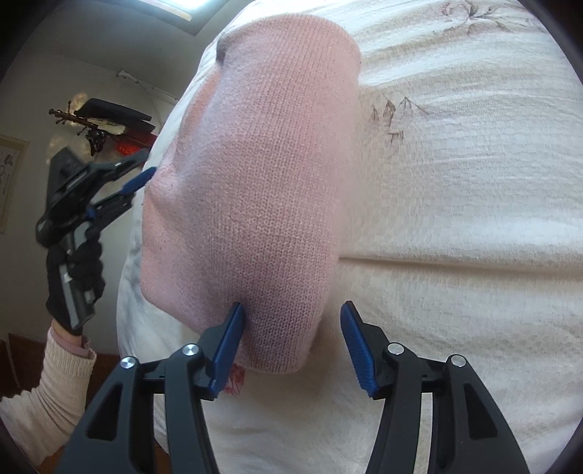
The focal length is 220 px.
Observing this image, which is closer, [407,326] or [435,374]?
[435,374]

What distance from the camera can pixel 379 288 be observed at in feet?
0.394

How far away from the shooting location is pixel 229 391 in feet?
0.498

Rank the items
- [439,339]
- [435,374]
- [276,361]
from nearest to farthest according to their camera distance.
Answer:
1. [435,374]
2. [439,339]
3. [276,361]

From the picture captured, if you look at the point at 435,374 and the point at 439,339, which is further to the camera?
the point at 439,339

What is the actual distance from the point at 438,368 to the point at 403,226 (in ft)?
0.261

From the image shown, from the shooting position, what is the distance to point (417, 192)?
115 mm

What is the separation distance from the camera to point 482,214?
0.085m

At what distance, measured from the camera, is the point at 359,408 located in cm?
9.6

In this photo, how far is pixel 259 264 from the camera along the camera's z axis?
0.108 meters

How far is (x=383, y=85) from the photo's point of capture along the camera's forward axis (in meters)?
0.141

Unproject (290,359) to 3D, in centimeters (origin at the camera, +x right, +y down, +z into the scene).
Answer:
(-0.2, 6.4, 11.7)

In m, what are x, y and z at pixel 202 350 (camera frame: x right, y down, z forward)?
(-0.035, 0.039, 0.073)

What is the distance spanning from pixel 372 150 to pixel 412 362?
0.442ft

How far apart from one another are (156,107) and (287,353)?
265.0 cm

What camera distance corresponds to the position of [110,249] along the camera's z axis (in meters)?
1.623

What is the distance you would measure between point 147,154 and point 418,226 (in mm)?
312
